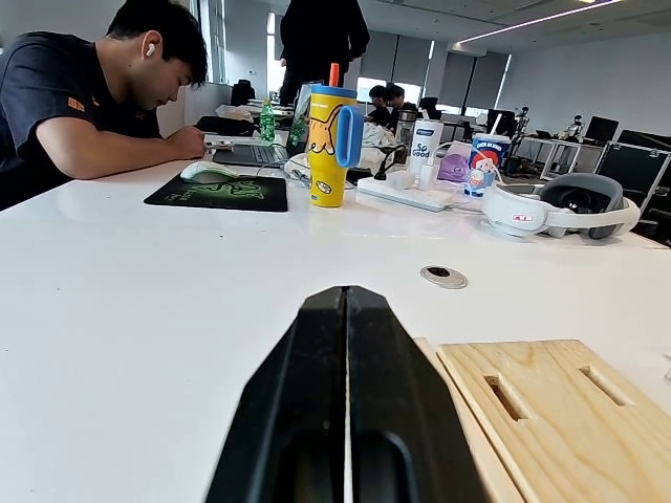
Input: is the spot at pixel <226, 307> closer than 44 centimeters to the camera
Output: Yes.
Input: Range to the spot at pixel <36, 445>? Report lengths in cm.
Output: The camera is 17.0 centimeters from the spot at pixel <36, 445>.
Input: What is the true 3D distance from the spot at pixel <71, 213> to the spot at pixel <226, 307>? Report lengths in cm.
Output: Roughly 34.9 centimeters.
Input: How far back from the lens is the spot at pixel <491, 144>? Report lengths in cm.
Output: It's 80.7 centimeters away.
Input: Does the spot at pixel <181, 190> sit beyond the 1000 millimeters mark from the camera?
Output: No.
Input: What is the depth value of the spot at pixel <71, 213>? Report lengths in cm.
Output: Depth: 46.2 centimeters.
